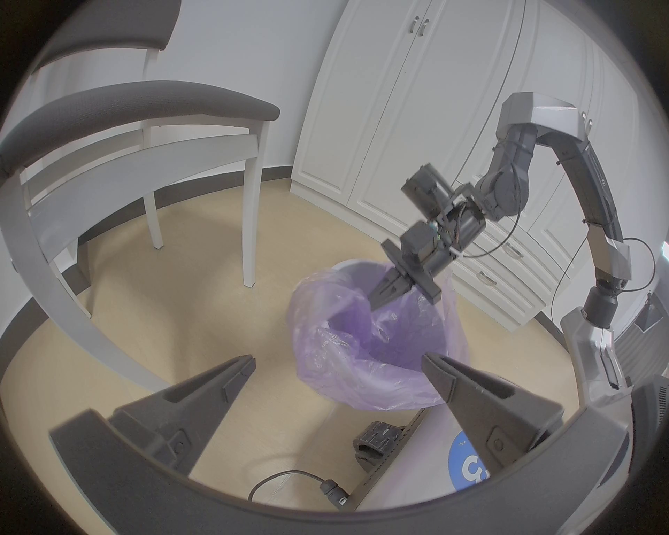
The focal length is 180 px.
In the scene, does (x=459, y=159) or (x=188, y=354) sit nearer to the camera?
(x=188, y=354)

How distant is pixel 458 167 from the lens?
1.905 ft

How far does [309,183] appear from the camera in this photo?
0.959m

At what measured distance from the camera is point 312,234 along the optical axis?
790 mm

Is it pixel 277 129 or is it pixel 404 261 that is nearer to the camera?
pixel 404 261

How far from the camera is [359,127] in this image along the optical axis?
69.1 centimetres

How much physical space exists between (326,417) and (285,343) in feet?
0.620

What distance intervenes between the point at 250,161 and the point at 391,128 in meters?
0.668

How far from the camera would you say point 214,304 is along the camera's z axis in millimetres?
412

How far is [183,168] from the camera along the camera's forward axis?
0.133 m

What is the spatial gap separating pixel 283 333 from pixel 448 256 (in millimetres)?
391

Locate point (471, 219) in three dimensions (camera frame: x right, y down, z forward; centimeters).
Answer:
(20.1, -7.1, 22.0)

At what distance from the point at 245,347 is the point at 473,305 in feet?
3.365

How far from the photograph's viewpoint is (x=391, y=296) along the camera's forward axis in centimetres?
25.3

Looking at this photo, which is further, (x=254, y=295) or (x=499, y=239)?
(x=499, y=239)

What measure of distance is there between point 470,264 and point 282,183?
120.9 cm

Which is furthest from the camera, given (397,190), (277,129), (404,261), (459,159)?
(277,129)

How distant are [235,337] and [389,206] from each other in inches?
31.32

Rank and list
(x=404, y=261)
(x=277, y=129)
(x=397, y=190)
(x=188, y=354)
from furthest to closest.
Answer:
(x=277, y=129), (x=397, y=190), (x=188, y=354), (x=404, y=261)

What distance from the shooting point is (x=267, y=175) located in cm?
106.3

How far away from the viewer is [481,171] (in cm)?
53.6

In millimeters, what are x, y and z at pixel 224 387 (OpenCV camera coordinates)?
(-48, 53, 64)

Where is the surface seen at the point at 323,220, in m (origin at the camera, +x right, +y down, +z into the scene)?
(-0.055, -0.247, 0.918)
